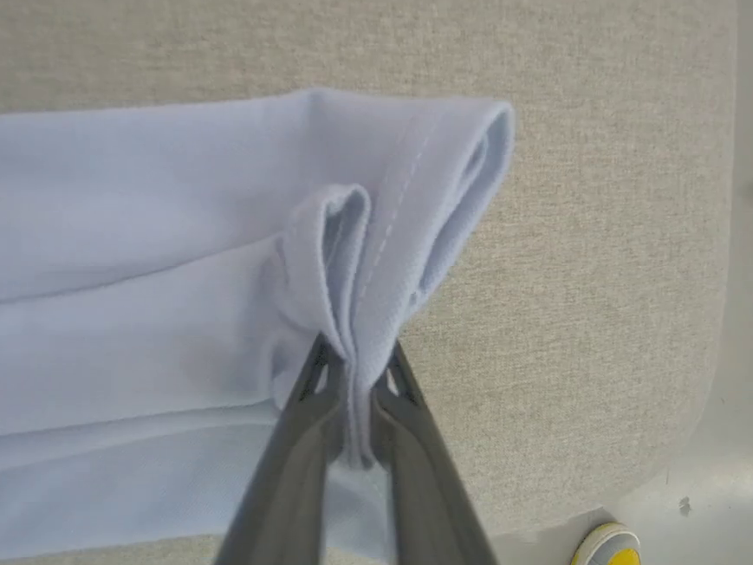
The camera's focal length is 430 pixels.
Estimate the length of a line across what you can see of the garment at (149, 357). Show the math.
True span ≈ 13.2 cm
Endpoints: (130, 108), (163, 538)
Apparent span = √((163 − 130)² + (538 − 108)²) = 431 px
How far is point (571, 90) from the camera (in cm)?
15.9
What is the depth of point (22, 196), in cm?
11.3
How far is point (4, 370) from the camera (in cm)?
11.6
